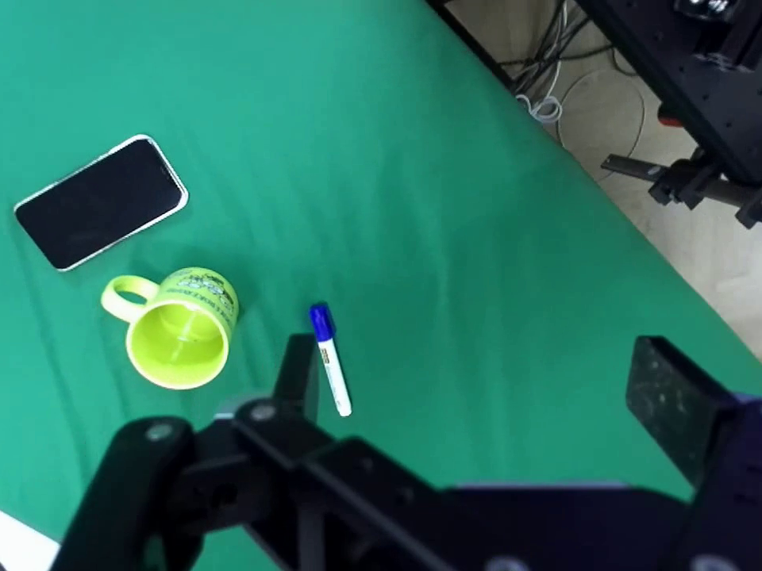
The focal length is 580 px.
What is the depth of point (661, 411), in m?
0.144
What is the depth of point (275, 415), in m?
0.114
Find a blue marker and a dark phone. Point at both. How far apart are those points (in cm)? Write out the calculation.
Blue marker: pixel (321, 318), depth ≈ 59.7 cm
Dark phone: pixel (123, 191), depth ≈ 54.5 cm
Difference in the image plane ≈ 21.8 cm
Depth difference = 59.7 − 54.5 = 5.2 cm
Total distance = √(difference in the image plane² + depth difference²) = √(21.8² + 5.2²) = 22.4 cm
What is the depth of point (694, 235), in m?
1.464
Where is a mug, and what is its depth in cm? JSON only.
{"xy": [190, 327], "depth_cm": 59.7}
